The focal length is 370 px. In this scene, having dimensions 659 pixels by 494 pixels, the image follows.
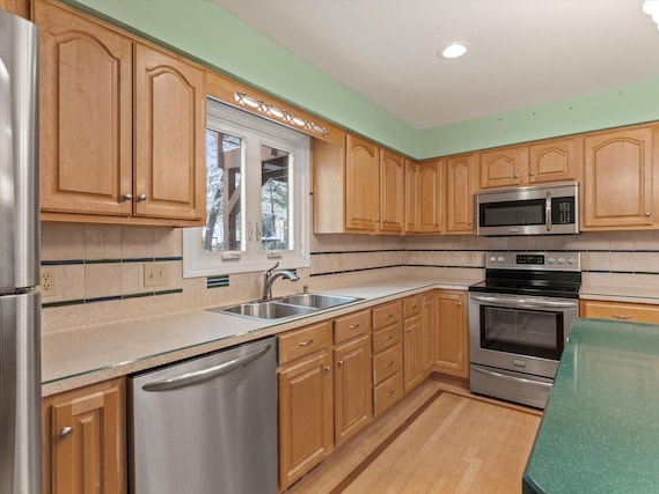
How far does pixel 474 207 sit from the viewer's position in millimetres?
3258

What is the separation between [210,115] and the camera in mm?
2060

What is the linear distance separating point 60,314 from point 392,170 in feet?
8.40

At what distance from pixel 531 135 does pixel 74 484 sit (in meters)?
3.46

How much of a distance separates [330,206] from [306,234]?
10.7 inches

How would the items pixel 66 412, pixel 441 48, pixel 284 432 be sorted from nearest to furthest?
pixel 66 412
pixel 284 432
pixel 441 48

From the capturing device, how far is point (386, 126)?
309 centimetres

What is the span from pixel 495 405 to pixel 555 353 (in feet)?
1.92

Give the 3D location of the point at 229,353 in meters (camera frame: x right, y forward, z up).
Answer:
(-0.38, 1.41, -0.41)

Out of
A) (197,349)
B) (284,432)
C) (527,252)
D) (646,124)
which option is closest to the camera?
(197,349)

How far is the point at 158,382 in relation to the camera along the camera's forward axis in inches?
46.7

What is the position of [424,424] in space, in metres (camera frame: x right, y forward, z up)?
(0.64, 2.47, -1.20)

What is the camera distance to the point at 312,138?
276cm

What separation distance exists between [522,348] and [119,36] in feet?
10.1

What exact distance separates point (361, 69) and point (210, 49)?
105 cm

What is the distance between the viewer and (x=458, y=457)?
6.86 ft

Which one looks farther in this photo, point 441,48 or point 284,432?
point 441,48

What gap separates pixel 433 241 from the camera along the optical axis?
381 centimetres

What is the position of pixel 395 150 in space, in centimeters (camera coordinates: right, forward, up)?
(58, 323, 85)

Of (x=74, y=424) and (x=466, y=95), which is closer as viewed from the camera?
(x=74, y=424)

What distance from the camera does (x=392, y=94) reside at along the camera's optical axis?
9.08ft

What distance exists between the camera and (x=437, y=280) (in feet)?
11.3

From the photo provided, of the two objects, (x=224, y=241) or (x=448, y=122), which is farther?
(x=448, y=122)
